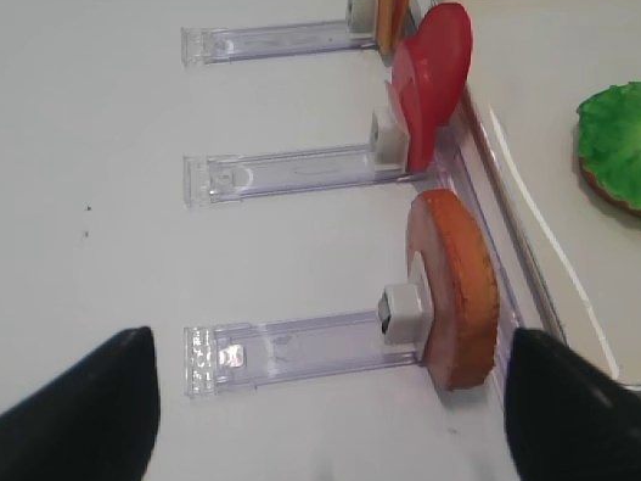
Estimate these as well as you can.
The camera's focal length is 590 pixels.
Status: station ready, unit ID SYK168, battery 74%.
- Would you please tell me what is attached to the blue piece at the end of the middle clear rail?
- The piece is red, not blue; a white block is attached.
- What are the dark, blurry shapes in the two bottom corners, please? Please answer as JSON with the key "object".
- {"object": "gripper fingers"}
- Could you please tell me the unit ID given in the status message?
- SYK168
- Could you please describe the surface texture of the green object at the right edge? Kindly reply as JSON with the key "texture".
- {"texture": "ruffled and bumpy, like leafy lettuce"}
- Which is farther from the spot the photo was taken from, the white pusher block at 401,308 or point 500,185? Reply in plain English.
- Of the white pusher block at 401,308 and point 500,185, the more remote from the camera is point 500,185.
